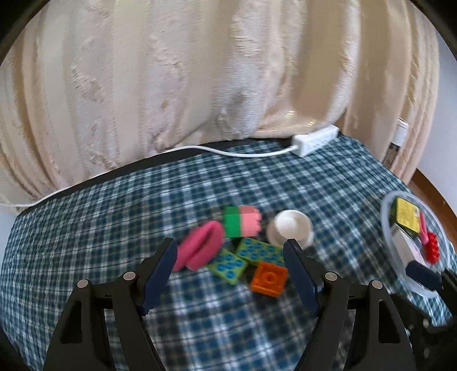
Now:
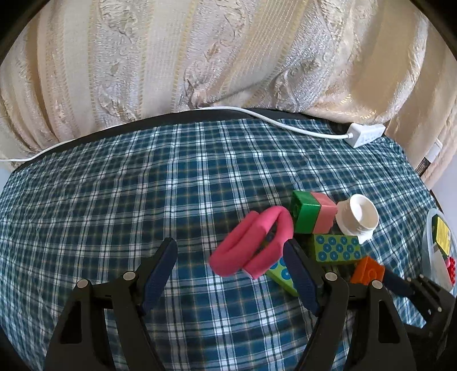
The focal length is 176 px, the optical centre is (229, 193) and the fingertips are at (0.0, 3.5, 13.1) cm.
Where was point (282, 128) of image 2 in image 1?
[231, 156]
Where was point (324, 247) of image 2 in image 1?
[248, 248]
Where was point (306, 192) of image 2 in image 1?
[235, 207]
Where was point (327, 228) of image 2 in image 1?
[253, 231]
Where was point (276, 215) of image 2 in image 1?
[209, 227]
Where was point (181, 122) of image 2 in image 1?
[151, 166]
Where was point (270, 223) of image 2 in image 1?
[205, 232]
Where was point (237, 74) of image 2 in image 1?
[186, 119]
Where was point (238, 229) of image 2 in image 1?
[184, 239]
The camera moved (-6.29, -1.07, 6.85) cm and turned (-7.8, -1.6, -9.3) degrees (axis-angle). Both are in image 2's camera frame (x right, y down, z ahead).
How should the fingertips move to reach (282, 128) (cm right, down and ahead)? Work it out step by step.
Same point in image 1: (231, 156)
Lens distortion: too large to triangulate
Estimated depth ≈ 29.0 cm
Right of the camera ≈ 9.6 cm
Down from the camera ≈ -11.6 cm
From the fingertips = (right, down, depth) − fingertips = (9.6, -11.6, 29.0) − (0.0, 3.5, 13.1) = (9.6, -15.1, 15.9) cm
Would closing now pinch that exact spot? no
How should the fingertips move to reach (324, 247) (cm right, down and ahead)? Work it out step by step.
Same point in image 1: (248, 248)
Lens distortion: too large to triangulate
Estimated depth ≈ 14.3 cm
Right of the camera ≈ 9.0 cm
Down from the camera ≈ 5.2 cm
From the fingertips = (right, down, depth) − fingertips = (9.0, 5.2, 14.3) − (0.0, 3.5, 13.1) = (9.0, 1.7, 1.2) cm
Would closing now pinch that exact spot? no
